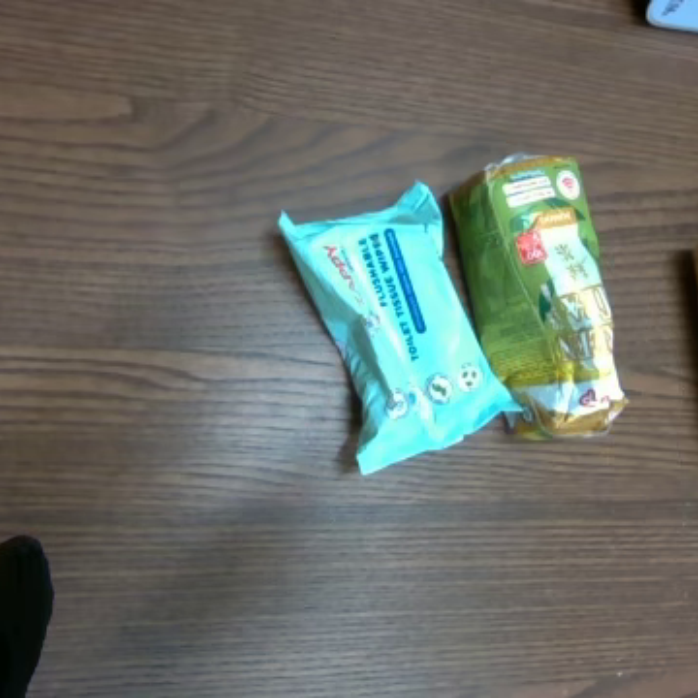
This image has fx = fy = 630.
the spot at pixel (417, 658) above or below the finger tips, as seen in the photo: below
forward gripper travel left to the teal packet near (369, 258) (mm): 204
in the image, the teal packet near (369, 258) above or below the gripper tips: above
